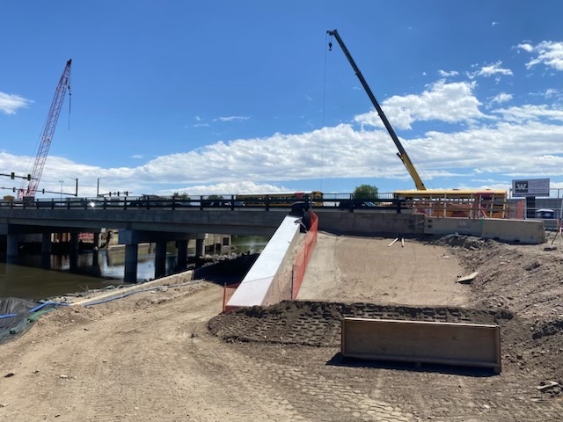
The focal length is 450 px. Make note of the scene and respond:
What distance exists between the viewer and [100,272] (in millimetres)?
36031

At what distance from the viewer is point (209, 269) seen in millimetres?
23984

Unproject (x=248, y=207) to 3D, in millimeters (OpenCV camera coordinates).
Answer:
(-2019, -242, 27500)

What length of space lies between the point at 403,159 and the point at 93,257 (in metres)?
32.9

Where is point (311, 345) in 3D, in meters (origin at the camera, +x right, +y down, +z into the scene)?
(0.58, 2.60, 8.66)

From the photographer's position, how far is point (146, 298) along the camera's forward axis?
599 inches

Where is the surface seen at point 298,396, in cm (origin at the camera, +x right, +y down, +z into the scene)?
(24, 263, 638)

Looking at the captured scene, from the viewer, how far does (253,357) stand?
8.17 meters

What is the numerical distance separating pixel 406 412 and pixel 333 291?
24.6 ft

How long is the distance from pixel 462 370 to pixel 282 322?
12.1 feet

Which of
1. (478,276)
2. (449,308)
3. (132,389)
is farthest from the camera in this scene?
(478,276)

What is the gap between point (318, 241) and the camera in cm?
1978

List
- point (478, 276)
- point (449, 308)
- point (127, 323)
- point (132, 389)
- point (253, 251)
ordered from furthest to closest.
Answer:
1. point (253, 251)
2. point (478, 276)
3. point (127, 323)
4. point (449, 308)
5. point (132, 389)

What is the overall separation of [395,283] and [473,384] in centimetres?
721

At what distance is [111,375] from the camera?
735 centimetres

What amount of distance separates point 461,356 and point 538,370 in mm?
1123

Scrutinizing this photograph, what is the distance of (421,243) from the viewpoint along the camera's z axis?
19.1 meters

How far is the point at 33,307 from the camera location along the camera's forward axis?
11.6m

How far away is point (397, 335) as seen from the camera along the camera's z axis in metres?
7.80

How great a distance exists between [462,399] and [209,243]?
52453 mm

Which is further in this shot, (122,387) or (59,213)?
(59,213)

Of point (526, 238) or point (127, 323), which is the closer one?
point (127, 323)
